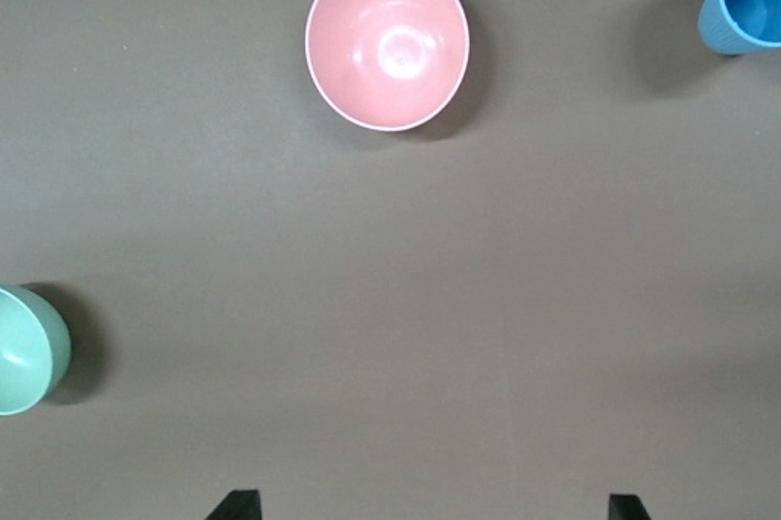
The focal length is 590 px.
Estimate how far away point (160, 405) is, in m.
0.622
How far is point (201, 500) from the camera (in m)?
0.640
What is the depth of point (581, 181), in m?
0.530
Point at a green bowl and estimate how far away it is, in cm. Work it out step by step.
Position in the image: (28, 332)
Edges: (30, 292), (30, 406)
Size in the image = 406 - 292 = 114 px
Actual size ≈ 11.5 cm
Depth = focal length · actual size / size in the image = 590 · 11.5 / 114 = 59.5 cm
